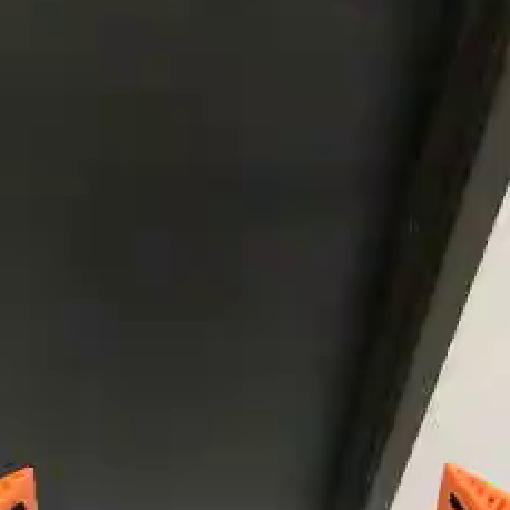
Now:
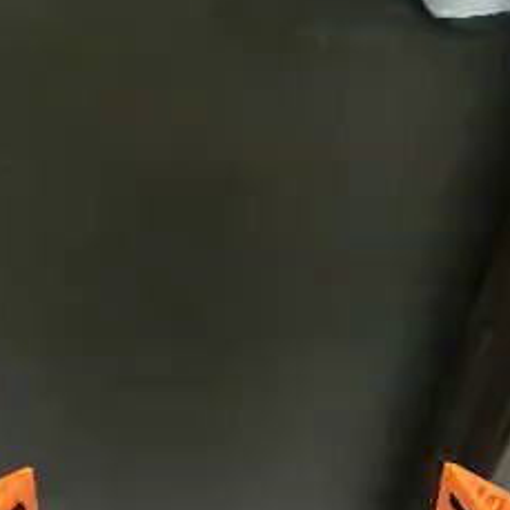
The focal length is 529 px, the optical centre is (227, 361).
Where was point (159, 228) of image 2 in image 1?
[150, 135]
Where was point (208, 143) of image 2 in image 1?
[187, 65]
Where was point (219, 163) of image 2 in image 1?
[196, 82]
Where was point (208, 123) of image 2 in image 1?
[187, 49]
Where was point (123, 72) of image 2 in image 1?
[124, 7]
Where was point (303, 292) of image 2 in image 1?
[265, 194]
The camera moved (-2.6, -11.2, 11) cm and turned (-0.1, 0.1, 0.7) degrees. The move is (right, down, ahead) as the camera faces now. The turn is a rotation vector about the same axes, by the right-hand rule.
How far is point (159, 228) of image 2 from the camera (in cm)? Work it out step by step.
In image 1: (150, 135)
Lens distortion: small
With the camera's turn undone = (150, 135) rotated by (0.1, -0.1, -0.7) degrees = (146, 135)
Shift in y = 135 - 228 = -93 px
Pixels from centre = 135 - 361 = -226 px
Depth = (focal length × move down - pixels from centre × move ahead) / shift = (529 × (-11.2) - (-226) × 11) / (-93) = (-5924.8 - (-2486)) / (-93) = -3438.8 / (-93) = 37.0 cm
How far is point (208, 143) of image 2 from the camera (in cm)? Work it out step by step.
In image 1: (187, 65)
Lens distortion: small
With the camera's turn undone = (187, 65) rotated by (0.1, -0.1, -0.7) degrees = (182, 64)
Shift in y = 64 - 143 = -79 px
Pixels from centre = 64 - 361 = -297 px
Depth = (focal length × move down - pixels from centre × move ahead) / shift = (529 × (-11.2) - (-297) × 11) / (-79) = (-5924.8 - (-3267)) / (-79) = -2657.8 / (-79) = 33.6 cm
